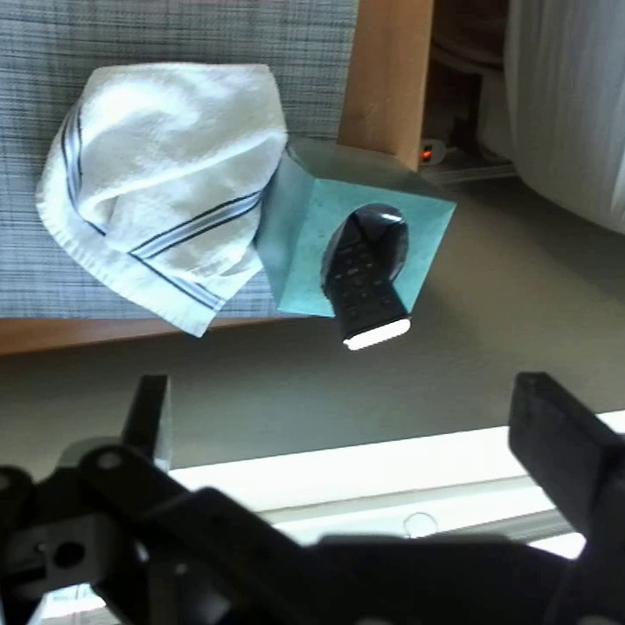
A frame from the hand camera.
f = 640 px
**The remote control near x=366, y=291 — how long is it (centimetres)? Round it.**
The true length of the remote control near x=366, y=291, not its pixel size, is 9 centimetres.

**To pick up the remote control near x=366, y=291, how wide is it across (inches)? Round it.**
In reality, the remote control near x=366, y=291 is 2 inches wide.

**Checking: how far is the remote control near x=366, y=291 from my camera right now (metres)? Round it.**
The remote control near x=366, y=291 lies at roughly 0.48 metres from the camera.

